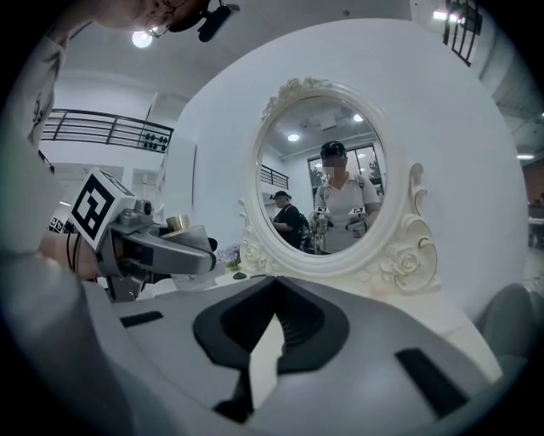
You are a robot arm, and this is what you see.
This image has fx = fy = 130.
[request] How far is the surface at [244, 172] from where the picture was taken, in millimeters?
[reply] Somewhere near 542 millimeters.
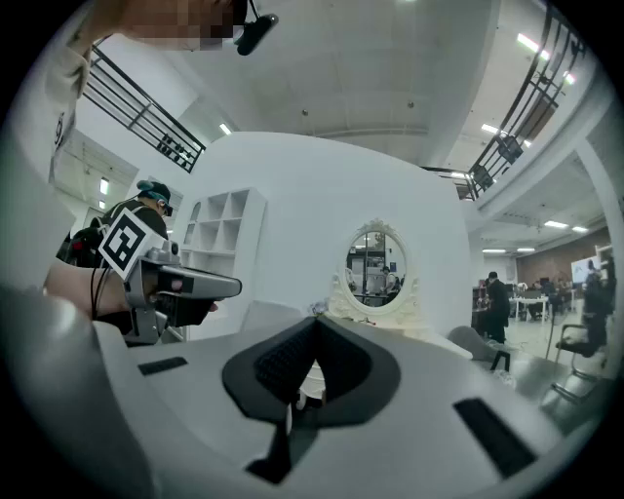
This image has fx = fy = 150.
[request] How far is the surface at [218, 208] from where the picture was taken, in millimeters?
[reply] Somewhere near 1644 millimeters.
